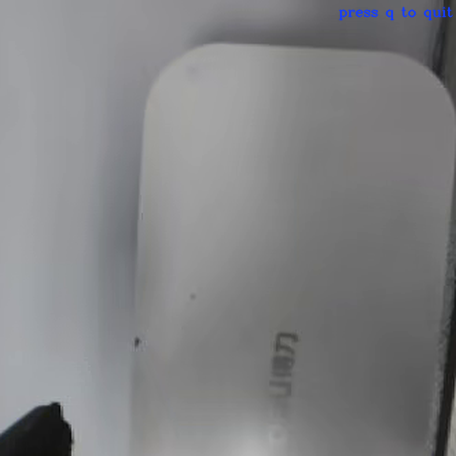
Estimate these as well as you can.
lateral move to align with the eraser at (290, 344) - Right 0.2 inches.
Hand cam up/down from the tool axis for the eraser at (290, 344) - Up.
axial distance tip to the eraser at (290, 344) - 0.8 inches.
